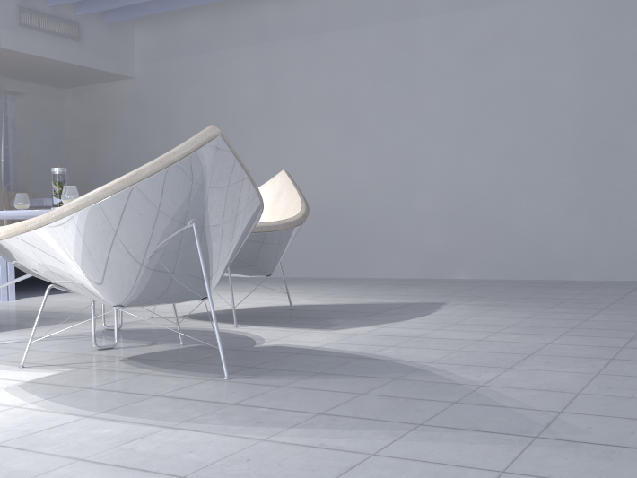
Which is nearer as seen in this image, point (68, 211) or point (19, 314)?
point (68, 211)

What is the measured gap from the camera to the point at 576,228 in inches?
238

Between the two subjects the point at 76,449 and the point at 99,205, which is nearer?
the point at 76,449

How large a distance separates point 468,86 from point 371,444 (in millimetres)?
5148

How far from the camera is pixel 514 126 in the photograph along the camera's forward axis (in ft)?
20.4

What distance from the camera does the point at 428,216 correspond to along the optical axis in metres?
6.57

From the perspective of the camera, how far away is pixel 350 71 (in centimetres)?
686

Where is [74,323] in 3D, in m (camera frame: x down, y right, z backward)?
(0.42, -1.21, -3.88)

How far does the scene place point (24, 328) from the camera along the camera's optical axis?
12.1 ft

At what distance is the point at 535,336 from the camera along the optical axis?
312 centimetres

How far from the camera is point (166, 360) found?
2.70 m

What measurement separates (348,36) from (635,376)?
16.7 feet

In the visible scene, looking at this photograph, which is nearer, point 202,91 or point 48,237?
point 48,237

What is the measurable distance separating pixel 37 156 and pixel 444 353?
253 inches

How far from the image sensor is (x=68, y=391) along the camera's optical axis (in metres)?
2.20

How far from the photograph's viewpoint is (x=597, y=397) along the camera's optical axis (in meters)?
2.02

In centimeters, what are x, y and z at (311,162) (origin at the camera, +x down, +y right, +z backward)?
(-67, -6, -706)

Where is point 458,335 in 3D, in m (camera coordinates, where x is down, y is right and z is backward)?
(0.38, 0.55, -3.18)

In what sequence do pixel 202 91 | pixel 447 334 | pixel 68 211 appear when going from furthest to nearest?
pixel 202 91 → pixel 447 334 → pixel 68 211

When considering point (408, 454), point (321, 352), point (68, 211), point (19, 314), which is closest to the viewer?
point (408, 454)

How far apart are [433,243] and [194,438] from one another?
16.5ft

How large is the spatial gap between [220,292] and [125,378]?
10.5 ft

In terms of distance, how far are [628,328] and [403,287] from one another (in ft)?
8.21
